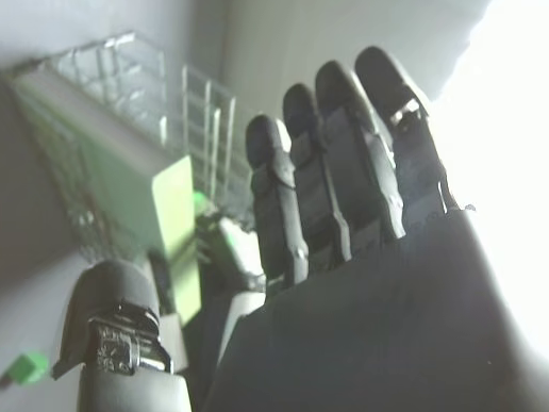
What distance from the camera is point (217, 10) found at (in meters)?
0.393

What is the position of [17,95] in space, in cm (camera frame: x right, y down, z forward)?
(-18.2, -7.9, 26.8)

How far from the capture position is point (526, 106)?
0.330 meters

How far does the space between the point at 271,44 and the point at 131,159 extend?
272 mm

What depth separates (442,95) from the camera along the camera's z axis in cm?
36.0

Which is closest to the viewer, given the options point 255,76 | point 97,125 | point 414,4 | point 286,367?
point 286,367

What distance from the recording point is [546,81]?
0.308 m

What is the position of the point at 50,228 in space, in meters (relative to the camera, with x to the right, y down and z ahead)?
(-0.228, 0.023, 0.386)

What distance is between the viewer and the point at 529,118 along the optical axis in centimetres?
33.6

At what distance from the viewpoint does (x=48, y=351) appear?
1.713ft

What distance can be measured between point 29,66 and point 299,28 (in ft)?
0.845

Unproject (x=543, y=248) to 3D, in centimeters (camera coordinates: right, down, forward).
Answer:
(36.5, 5.9, 42.7)

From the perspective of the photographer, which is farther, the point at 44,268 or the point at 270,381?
the point at 44,268

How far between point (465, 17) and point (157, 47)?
0.300 metres

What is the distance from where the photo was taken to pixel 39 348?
1.639 ft

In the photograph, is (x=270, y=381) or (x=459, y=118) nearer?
(x=270, y=381)

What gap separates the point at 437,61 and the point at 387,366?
1.202ft

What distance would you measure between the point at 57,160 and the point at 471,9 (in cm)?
38.9

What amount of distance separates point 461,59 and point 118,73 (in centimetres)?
33.4

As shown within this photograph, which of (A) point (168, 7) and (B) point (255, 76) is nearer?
(A) point (168, 7)

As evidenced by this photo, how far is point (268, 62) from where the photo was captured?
1.417 ft

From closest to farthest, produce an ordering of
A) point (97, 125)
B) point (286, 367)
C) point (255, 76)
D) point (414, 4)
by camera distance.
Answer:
1. point (286, 367)
2. point (97, 125)
3. point (414, 4)
4. point (255, 76)

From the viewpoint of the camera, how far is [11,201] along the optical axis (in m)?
0.329
